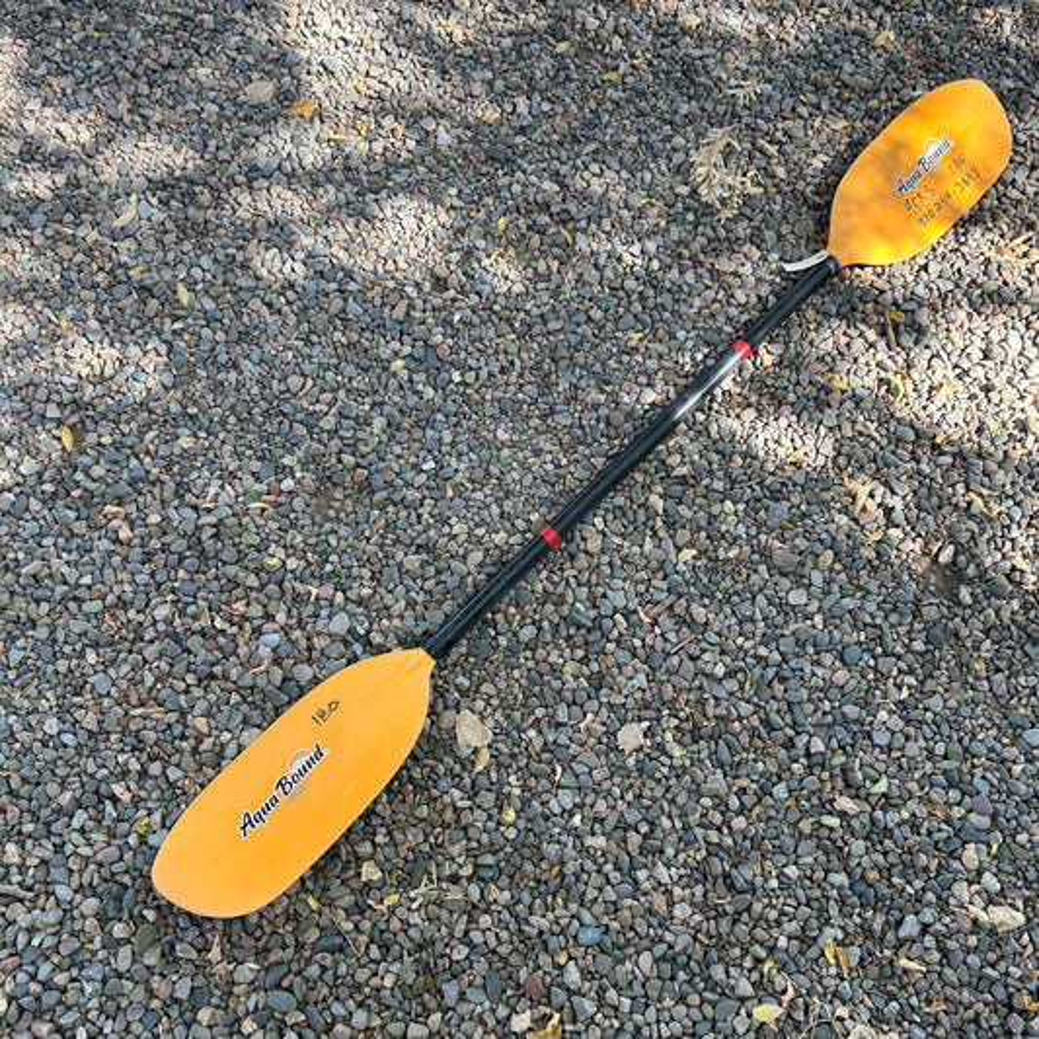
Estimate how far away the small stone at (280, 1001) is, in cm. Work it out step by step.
Edge pixels: (267, 1001), (297, 1001)
Real size ≈ 5.9 cm
Size in pixels = 297 - 267 = 30 px
Focal length ≈ 1060 px
Depth = focal length · real size / size in pixels = 1060 · 5.9 / 30 = 208.5 cm
